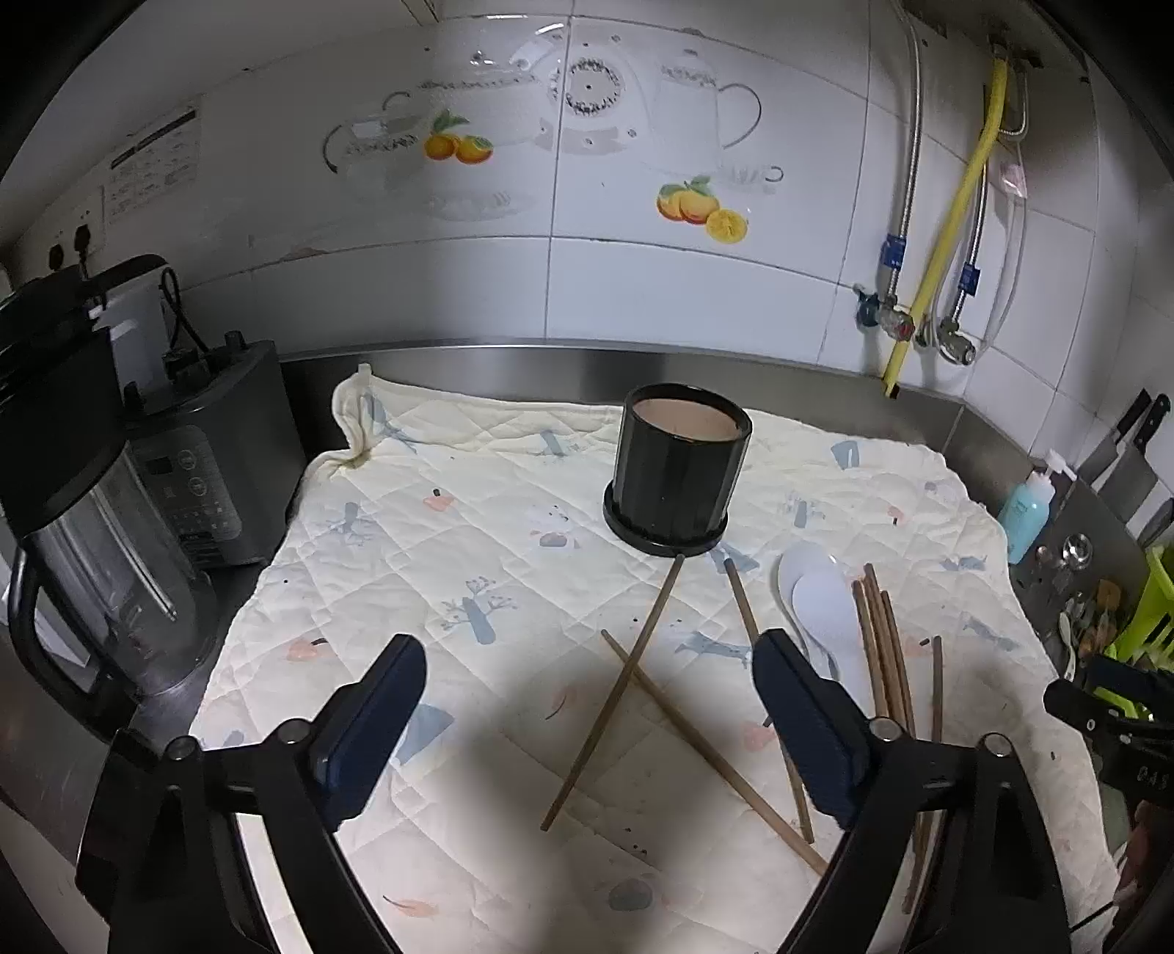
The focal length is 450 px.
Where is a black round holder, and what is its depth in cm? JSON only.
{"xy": [679, 501], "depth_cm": 33.9}
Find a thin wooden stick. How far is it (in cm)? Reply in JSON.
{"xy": [674, 571], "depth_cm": 35.4}
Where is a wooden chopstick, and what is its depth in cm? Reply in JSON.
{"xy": [731, 571], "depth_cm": 35.9}
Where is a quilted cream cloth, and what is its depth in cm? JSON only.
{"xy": [454, 525], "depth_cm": 37.4}
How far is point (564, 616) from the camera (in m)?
0.313
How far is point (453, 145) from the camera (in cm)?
30.2
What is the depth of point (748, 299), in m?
0.431
